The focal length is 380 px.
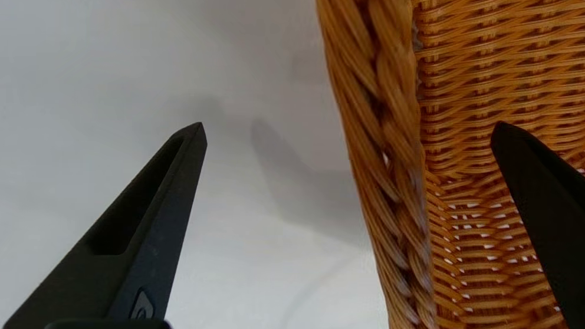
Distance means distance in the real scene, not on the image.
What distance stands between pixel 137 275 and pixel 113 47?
101 mm

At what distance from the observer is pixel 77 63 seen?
0.485ft

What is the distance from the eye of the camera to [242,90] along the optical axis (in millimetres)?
160

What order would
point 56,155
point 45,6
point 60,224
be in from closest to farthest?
point 45,6, point 56,155, point 60,224

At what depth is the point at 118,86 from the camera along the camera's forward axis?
0.507 feet

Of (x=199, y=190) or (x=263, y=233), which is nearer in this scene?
(x=199, y=190)

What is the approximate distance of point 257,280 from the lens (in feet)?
0.750

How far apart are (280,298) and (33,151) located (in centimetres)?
15.3

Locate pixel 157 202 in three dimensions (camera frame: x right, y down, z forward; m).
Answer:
(-0.030, 0.009, 0.089)

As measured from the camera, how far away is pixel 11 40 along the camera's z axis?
0.141 metres

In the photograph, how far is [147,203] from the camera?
3.66 inches

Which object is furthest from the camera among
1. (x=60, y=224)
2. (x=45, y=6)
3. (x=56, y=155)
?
(x=60, y=224)

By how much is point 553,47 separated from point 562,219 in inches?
4.03

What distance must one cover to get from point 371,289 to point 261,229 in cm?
9.1

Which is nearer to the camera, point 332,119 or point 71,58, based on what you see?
point 71,58

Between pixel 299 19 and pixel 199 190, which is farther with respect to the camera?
pixel 199 190

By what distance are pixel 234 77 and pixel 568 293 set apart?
0.131m

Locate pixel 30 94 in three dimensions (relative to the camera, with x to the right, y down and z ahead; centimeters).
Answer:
(-10.0, -2.7, 15.3)

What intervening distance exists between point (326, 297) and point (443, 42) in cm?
17.1

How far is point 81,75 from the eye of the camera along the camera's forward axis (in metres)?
0.151

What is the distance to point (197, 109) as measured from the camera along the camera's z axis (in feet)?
0.535

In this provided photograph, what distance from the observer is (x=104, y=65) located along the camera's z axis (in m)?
0.149

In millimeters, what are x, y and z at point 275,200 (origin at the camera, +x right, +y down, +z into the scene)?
(-8, 18, 195)
